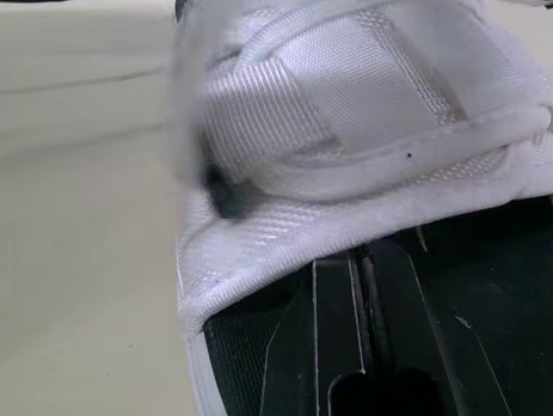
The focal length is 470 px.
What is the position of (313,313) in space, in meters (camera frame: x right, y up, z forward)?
(0.006, -0.016, 0.069)

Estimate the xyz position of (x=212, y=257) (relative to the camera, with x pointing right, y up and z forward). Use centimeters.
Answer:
(-1.2, -1.0, 9.2)

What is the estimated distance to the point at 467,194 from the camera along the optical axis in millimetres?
86

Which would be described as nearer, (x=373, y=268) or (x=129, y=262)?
(x=373, y=268)

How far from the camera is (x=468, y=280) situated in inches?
3.93

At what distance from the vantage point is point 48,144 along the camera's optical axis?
0.545ft

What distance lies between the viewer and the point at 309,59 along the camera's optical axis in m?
0.093

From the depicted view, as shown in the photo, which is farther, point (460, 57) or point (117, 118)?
point (117, 118)

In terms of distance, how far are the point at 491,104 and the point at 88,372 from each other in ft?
0.327

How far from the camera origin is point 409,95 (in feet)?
0.298

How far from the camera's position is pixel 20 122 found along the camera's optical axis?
0.581 feet

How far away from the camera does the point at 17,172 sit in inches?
6.07

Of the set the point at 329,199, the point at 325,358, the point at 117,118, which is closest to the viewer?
the point at 325,358

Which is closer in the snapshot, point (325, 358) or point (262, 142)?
point (325, 358)

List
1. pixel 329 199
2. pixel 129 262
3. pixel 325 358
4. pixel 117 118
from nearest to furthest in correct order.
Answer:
pixel 325 358, pixel 329 199, pixel 129 262, pixel 117 118

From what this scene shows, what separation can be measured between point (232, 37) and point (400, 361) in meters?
0.077

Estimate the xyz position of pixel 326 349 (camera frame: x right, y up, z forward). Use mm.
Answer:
(7, -19, 63)

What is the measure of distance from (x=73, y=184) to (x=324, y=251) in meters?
0.099

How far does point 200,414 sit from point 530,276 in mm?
76

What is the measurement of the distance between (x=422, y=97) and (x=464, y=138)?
12mm

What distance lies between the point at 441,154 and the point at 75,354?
8.5 centimetres

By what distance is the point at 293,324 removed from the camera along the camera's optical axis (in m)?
0.072

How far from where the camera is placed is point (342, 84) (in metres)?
0.091
